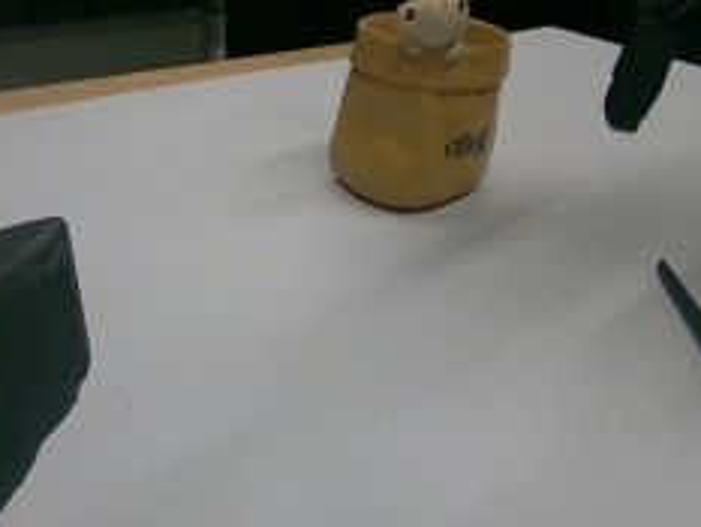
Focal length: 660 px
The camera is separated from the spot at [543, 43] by 67.4 cm.
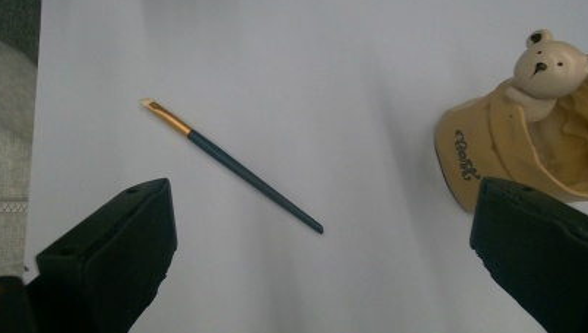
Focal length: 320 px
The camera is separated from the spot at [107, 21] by 23.5 cm.
